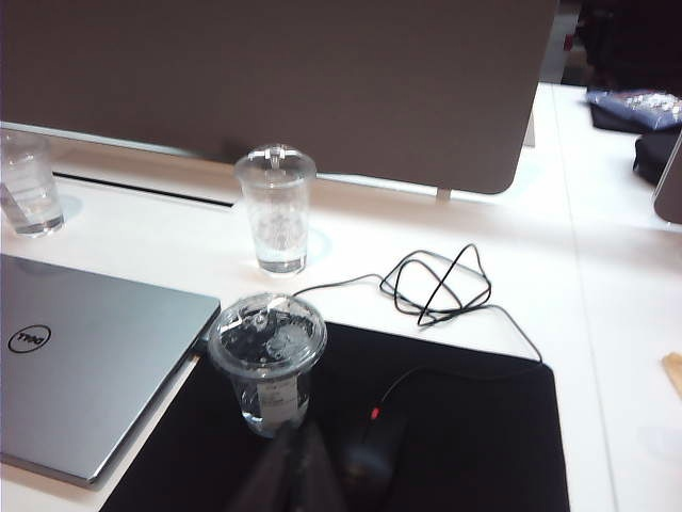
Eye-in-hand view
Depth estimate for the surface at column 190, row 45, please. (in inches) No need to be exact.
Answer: 30
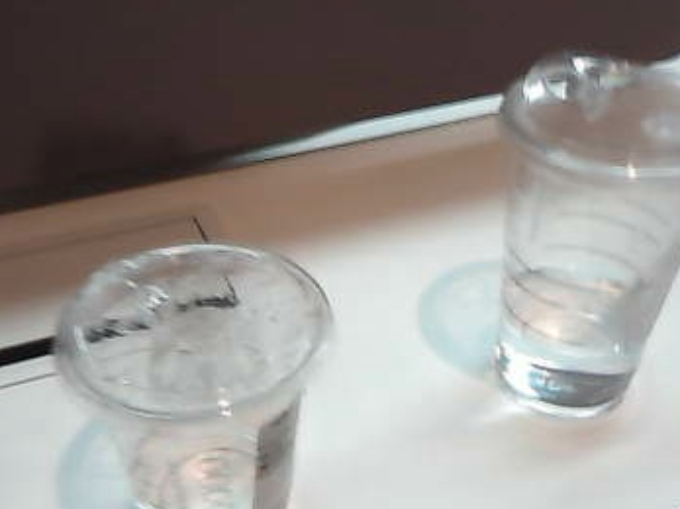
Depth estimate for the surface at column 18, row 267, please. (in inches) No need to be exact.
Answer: 20
